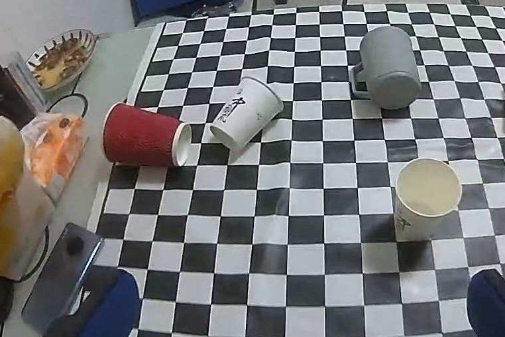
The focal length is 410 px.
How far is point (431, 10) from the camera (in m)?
0.76
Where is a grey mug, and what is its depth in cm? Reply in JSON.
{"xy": [388, 68], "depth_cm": 55.8}
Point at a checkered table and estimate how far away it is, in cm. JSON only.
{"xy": [298, 300], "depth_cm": 45.0}
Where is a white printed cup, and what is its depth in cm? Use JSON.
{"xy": [246, 118], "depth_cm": 55.1}
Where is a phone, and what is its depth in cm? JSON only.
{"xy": [63, 277], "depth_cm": 46.5}
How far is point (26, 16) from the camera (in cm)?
70.9
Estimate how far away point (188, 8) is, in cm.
133.4
